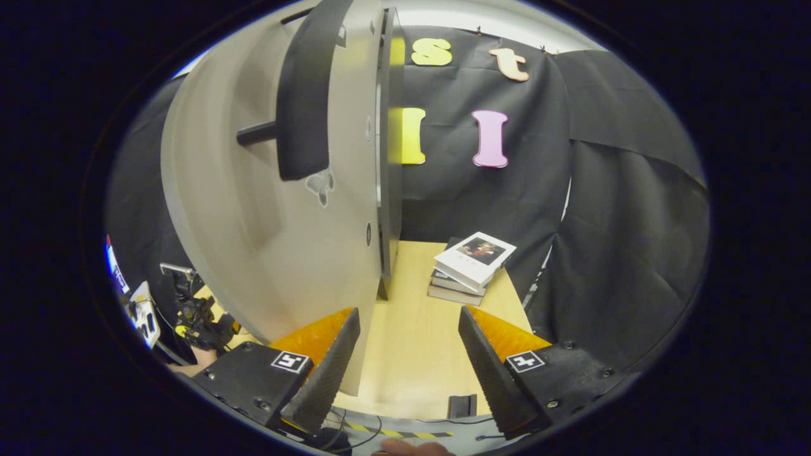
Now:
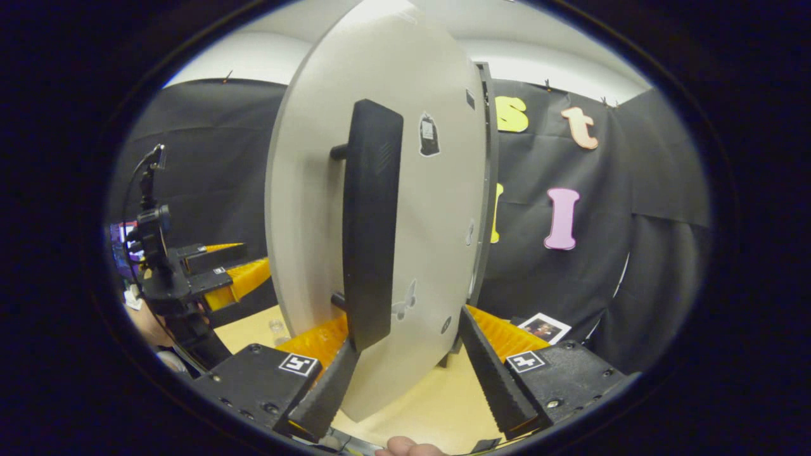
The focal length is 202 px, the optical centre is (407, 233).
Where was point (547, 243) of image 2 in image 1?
[476, 161]
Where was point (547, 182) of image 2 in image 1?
[472, 106]
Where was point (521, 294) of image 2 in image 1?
[454, 214]
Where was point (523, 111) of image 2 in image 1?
[447, 49]
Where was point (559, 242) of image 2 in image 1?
[490, 160]
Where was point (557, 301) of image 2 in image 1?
[496, 221]
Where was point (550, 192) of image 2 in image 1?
[474, 114]
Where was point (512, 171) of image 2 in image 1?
[434, 98]
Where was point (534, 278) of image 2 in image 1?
[467, 199]
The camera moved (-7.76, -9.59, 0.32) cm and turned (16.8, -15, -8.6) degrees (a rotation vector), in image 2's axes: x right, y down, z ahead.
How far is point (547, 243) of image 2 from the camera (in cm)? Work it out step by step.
Same point in image 1: (476, 161)
Lens distortion: too large to triangulate
Depth ≈ 65.8 cm
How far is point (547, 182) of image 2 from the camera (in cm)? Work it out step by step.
Same point in image 1: (472, 106)
Lens distortion: too large to triangulate
Depth ≈ 66.7 cm
